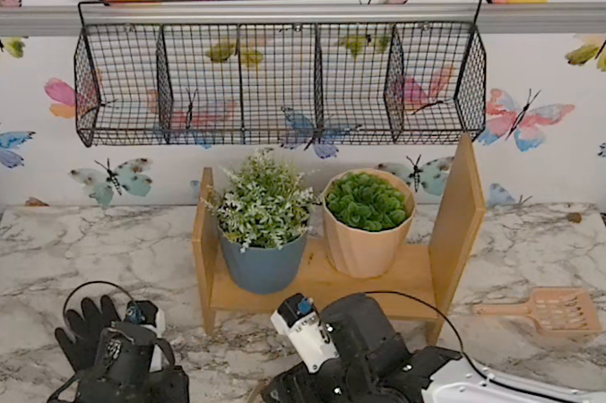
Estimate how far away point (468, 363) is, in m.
0.66
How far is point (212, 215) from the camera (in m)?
0.95
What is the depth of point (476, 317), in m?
1.09
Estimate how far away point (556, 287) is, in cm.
113.1
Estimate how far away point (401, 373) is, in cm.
68.2
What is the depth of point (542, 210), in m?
1.24
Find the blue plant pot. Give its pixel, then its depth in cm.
(267, 270), 104.4 cm
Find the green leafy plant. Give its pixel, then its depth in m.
(261, 206), 0.906 m
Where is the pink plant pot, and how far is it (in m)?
(367, 213), 0.977 m
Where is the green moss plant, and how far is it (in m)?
(364, 201), 0.981 m
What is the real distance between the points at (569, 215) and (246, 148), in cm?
64.3
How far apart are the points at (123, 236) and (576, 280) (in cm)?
78.5
